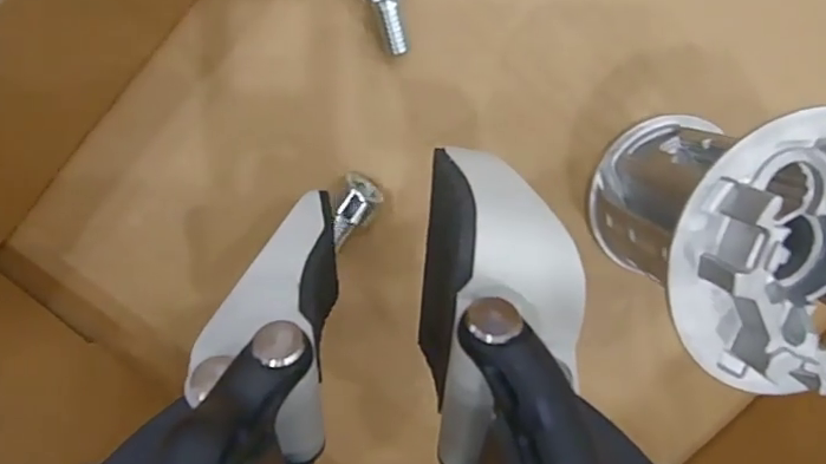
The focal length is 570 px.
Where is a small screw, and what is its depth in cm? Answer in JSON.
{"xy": [355, 209], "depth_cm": 14.9}
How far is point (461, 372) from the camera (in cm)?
8.5
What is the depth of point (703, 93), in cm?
15.5
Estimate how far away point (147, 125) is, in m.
0.14
